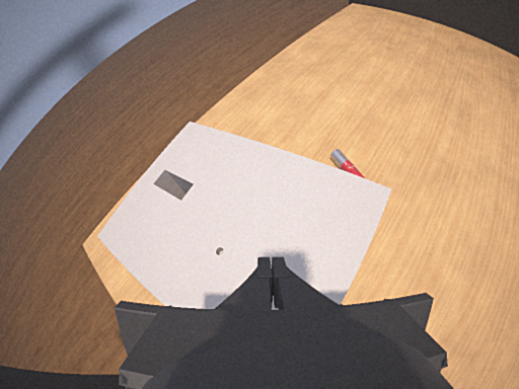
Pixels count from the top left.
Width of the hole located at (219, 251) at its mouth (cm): 0.6
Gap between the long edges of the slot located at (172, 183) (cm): 1.9
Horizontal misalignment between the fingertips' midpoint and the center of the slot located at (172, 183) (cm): 13.8
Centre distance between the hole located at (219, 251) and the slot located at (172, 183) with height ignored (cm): 8.7
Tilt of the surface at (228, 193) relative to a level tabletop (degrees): 0
